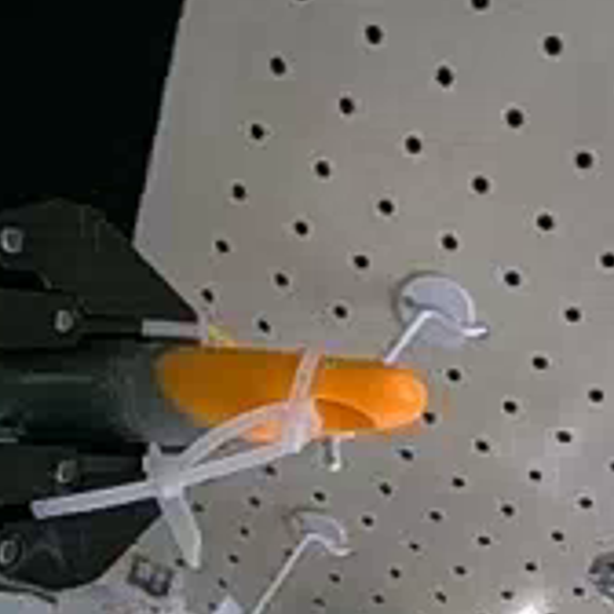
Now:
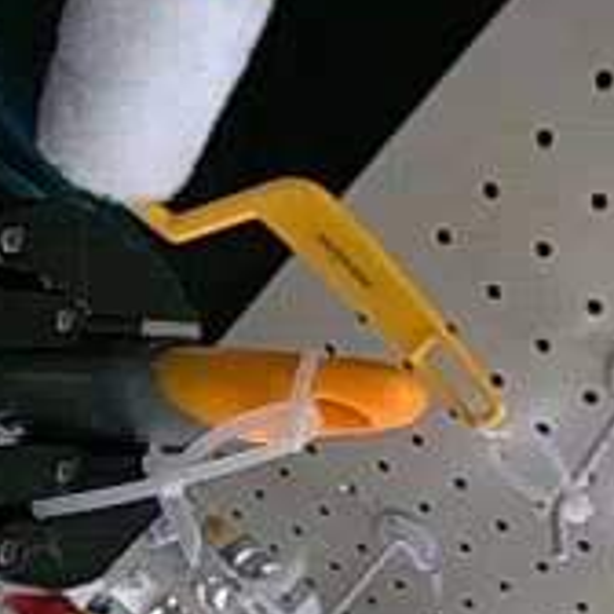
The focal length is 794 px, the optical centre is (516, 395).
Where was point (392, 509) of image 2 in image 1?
[296, 508]
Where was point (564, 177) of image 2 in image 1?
[287, 158]
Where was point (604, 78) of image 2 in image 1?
[281, 63]
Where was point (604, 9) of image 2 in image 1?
[250, 6]
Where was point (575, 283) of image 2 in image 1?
[338, 246]
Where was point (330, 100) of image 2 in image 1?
[101, 164]
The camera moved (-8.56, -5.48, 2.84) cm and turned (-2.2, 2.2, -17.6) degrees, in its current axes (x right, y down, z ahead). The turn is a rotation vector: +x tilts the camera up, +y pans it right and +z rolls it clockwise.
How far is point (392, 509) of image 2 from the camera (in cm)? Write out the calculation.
Same point in image 1: (296, 508)
Lens distortion: small
Without the rotation = (296, 508) rotated by (2.2, -2.2, 17.6) degrees = (244, 402)
Shift in x = 244 - 392 = -148 px
Pixels from centre = 244 - 516 = -272 px
Depth = (focal length × move right - pixels from centre × move ahead) / shift = (794 × (-8.56) - (-272) × 2.84) / (-148) = (-6796.64 - (-772.48)) / (-148) = -6024.16 / (-148) = 40.7 cm
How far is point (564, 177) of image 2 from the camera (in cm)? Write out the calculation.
Same point in image 1: (287, 158)
Lens distortion: small
Without the rotation = (287, 158) rotated by (2.2, -2.2, 17.6) degrees = (340, 58)
Shift in x = 340 - 564 = -224 px
Pixels from centre = 340 - 516 = -176 px
Depth = (focal length × move right - pixels from centre × move ahead) / shift = (794 × (-8.56) - (-176) × 2.84) / (-224) = (-6796.64 - (-499.84)) / (-224) = -6296.8 / (-224) = 28.1 cm
